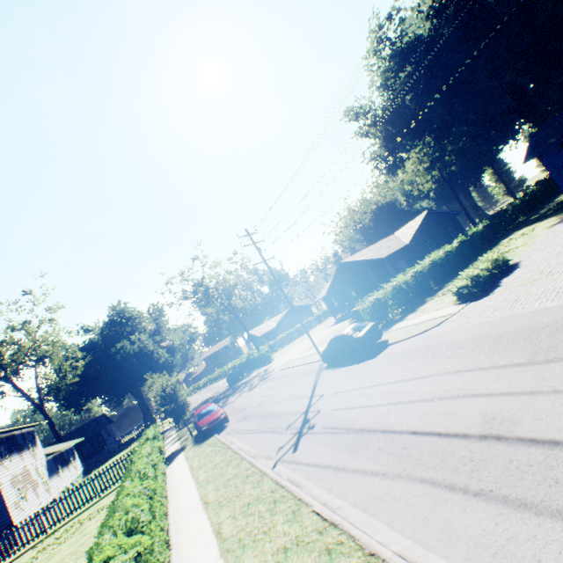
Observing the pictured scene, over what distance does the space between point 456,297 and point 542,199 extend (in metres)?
36.1

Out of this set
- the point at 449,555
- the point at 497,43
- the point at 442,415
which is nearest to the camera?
the point at 449,555

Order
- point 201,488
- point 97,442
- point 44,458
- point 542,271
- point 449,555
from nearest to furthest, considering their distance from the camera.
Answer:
point 449,555 < point 201,488 < point 542,271 < point 44,458 < point 97,442

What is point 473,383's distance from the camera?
7.27 metres

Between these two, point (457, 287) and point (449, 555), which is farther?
point (457, 287)

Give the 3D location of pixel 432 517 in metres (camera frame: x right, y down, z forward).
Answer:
(2.38, 3.73, 4.45)

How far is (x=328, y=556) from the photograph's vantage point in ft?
15.4

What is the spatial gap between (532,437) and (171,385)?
855 inches

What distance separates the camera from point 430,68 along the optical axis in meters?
33.5

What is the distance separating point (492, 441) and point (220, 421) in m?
16.6

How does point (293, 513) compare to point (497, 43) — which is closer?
point (293, 513)

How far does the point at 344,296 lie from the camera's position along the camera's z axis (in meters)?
43.3

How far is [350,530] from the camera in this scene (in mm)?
4941

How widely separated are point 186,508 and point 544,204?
4873 cm

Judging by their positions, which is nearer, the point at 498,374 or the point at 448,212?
the point at 498,374

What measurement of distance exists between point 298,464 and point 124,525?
4.58m

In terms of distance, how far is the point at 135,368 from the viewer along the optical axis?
57.3 metres

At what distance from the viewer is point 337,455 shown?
304 inches

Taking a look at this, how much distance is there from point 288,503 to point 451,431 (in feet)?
13.4

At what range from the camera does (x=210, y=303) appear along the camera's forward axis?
5634 cm

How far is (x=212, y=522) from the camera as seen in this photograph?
781 centimetres

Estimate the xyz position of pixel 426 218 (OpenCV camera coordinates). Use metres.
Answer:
(17.21, -7.48, 33.47)

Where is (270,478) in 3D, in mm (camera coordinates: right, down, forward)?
(-327, 5839, 8359)
